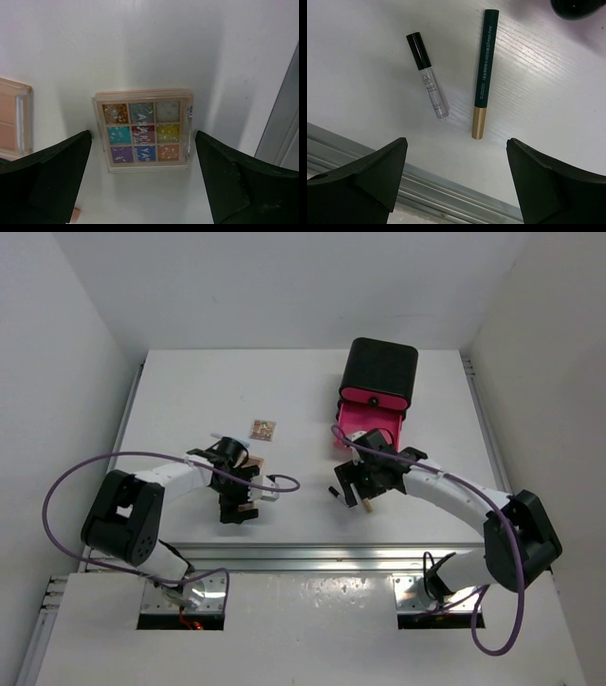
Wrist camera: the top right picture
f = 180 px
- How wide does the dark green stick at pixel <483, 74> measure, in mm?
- ~13 millimeters
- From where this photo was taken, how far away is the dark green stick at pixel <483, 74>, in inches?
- ~7.1 inches
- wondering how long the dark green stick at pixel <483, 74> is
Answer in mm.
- ~131 millimeters
